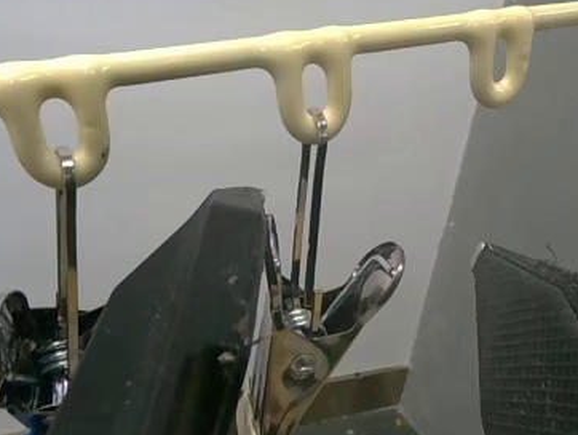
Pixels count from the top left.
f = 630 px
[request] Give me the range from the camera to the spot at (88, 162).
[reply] approx. 11.5 cm
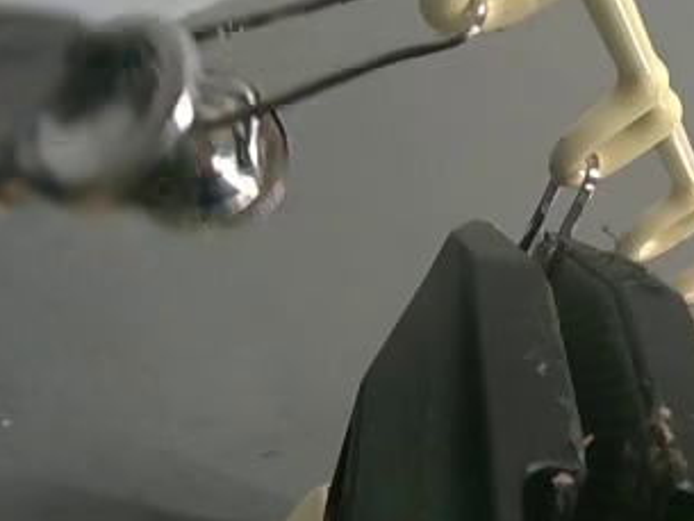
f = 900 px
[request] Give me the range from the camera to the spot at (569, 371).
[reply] approx. 7.5 cm
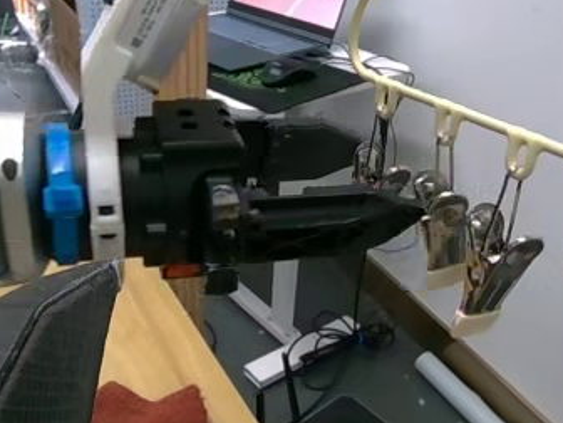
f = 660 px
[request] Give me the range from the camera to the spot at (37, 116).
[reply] approx. 23.5 cm
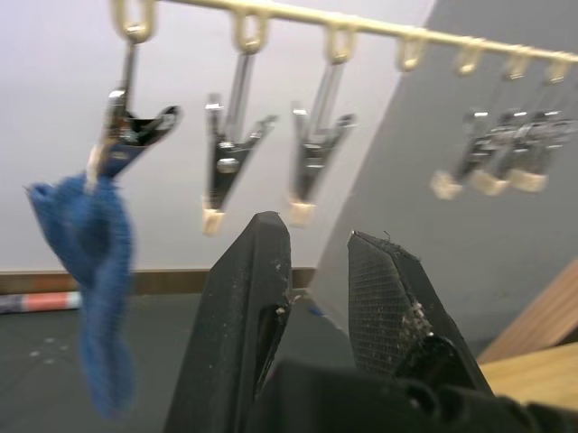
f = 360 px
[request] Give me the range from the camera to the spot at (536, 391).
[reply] approx. 30.2 cm
